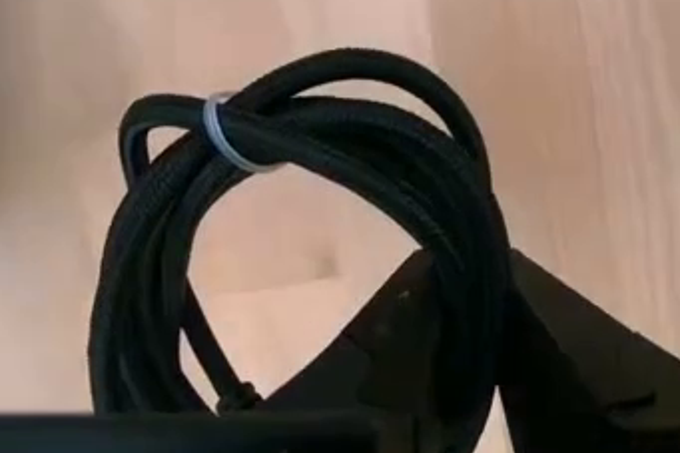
Question: Horizontal alignment with the tight black coil at [300, 200] requires moving which way, left or right?
Answer: left

Question: how far in front of the tool tip is the tight black coil at [300, 200], along the approach
Answer: 10.6 centimeters

